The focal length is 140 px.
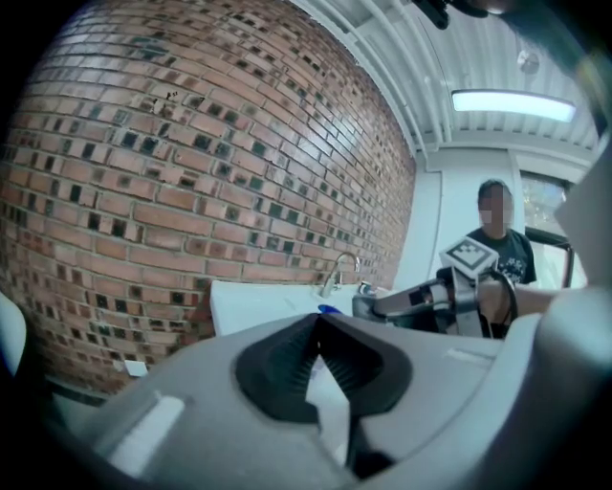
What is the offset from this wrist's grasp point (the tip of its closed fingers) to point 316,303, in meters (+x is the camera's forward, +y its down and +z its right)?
(0.499, 0.216, 0.026)

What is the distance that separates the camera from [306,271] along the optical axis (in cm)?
66.2

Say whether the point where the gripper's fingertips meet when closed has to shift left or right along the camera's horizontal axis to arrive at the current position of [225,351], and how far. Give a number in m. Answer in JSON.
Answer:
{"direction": "left", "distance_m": 0.049}

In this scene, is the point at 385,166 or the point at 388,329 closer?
the point at 388,329

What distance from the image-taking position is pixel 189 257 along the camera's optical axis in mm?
361

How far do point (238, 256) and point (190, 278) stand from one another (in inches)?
6.79

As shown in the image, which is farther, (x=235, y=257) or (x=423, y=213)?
(x=423, y=213)

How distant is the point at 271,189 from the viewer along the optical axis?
1.587 ft

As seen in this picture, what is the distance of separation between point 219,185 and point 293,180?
26.7 centimetres

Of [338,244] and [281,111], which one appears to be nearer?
[281,111]

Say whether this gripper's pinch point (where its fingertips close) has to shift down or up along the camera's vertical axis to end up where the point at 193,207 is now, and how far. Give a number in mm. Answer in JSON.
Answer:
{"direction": "up", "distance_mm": 157}

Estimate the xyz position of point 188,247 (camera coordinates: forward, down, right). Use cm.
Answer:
(35.5, 1.3, -35.7)

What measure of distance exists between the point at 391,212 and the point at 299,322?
1.303m

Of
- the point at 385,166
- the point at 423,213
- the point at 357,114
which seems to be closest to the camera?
the point at 357,114

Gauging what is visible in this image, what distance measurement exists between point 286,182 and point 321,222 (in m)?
0.245

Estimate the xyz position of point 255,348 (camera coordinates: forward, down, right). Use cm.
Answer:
(6.0, 5.3, -2.7)

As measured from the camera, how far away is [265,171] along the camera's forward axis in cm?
45.6

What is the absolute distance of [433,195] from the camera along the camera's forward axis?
1.349m

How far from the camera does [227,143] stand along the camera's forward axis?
35.7 centimetres

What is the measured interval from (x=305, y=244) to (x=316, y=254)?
0.270ft

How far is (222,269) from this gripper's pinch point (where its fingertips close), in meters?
0.438

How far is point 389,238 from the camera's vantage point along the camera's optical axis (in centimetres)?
120.2

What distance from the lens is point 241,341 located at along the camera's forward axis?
0.066 metres

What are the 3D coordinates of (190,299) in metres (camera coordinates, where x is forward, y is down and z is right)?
(0.373, 0.182, -0.385)

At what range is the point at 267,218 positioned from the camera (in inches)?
19.63

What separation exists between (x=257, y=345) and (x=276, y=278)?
0.525m

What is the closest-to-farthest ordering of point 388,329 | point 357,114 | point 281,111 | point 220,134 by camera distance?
point 388,329 < point 220,134 < point 281,111 < point 357,114
